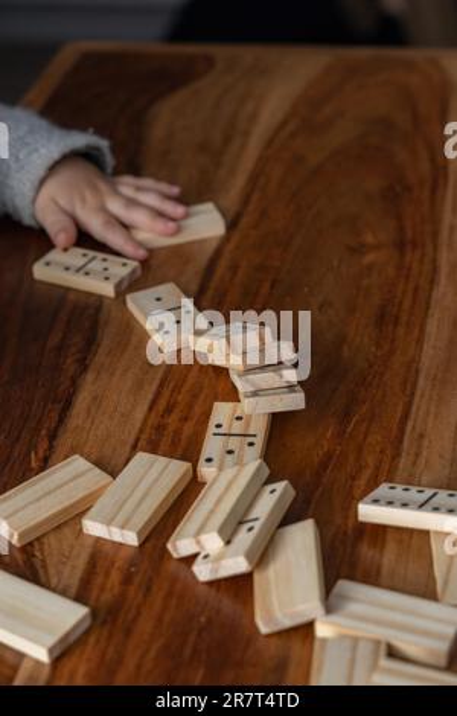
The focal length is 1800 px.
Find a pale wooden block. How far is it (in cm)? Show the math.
Location: (137, 498)
Edge pixels: (95, 535), (180, 460)
Apparent size = sqrt((180 - 95)^2 + (535 - 460)^2) = 113 px
True size: about 5.8 cm
Distance = focal length * true size / apparent size = 1800 * 5.8 / 113 = 92.4 cm
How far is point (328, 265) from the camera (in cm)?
109.6
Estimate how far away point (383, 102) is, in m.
1.281
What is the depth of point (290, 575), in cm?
86.8
